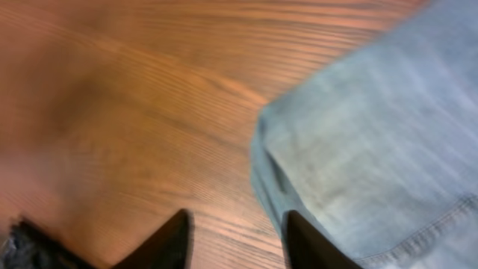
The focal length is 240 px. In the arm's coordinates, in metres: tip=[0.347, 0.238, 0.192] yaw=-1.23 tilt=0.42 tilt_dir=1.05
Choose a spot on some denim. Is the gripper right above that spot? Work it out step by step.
Denim: at (364, 149)
Spot straight below the gripper: (285, 144)
Error right in the image ≈ 0.084 m
Error up in the image ≈ -0.001 m
Image right, in the arm's axes = (cos(yaw), sin(yaw)) = (cos(-1.23), sin(-1.23)) = (0.334, -0.942)
Image up, in the arm's axes = (-sin(yaw), cos(yaw)) = (0.942, 0.334)
Move = error right × image right + error up × image up = 0.084 × (0.334, -0.942) + (-0.001) × (0.942, 0.334) = (0.027, -0.079) m
Goal = tip + move = (0.347, 0.238) + (0.027, -0.079) = (0.374, 0.159) m
Length of the move = √(0.027² + (-0.079)²) = 0.083 m
Lined up (within 0.02 m)? 0.083 ≥ 0.02, so no
